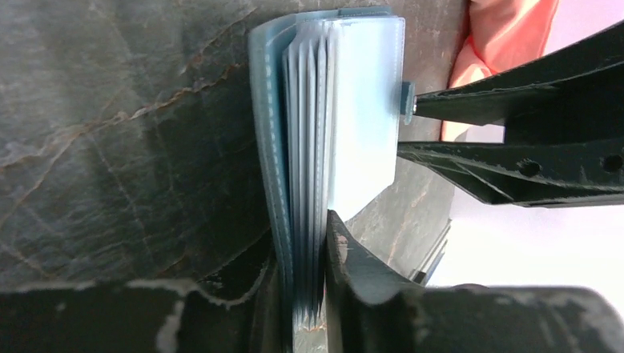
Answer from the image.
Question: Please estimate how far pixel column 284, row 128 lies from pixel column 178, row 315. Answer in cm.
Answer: 7.5 cm

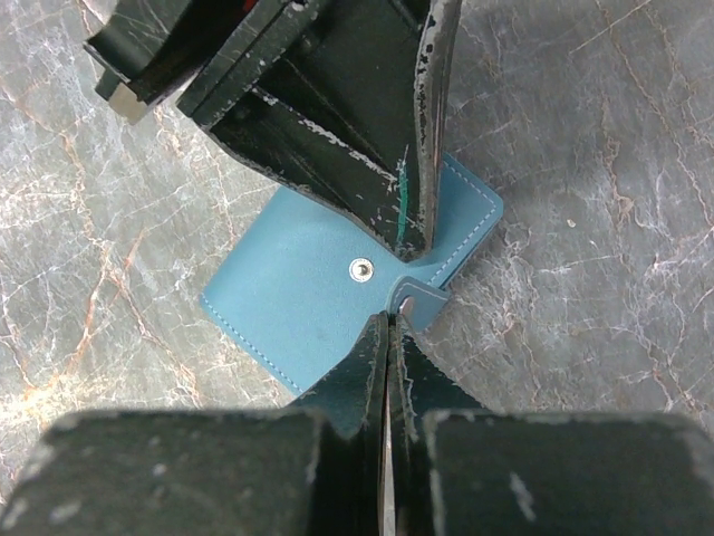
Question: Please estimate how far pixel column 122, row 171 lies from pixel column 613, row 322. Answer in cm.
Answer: 22.2 cm

